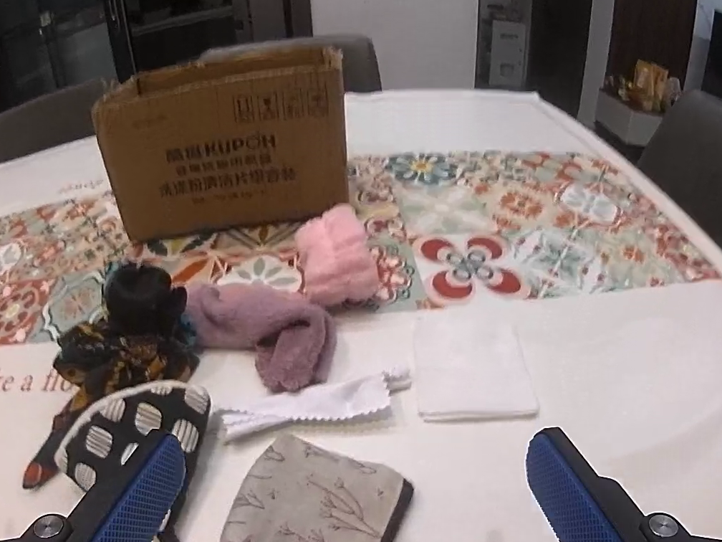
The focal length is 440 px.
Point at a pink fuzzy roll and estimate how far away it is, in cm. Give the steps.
Pixel: (338, 263)
Opposite edges: (300, 263), (369, 248)
Size in the image = √((369 − 300)² + (263 − 248)²) = 71 px
Actual size ≈ 5.4 cm
Depth = focal length × actual size / size in the image = 440 × 5.4 / 71 = 33.5 cm
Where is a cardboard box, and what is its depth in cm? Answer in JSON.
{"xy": [226, 143], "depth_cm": 36.6}
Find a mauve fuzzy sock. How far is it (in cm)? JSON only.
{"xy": [290, 334], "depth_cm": 29.1}
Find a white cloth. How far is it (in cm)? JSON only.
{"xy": [469, 357], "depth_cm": 29.8}
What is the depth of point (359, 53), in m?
0.77
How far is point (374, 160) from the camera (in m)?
0.54
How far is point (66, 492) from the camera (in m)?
0.23
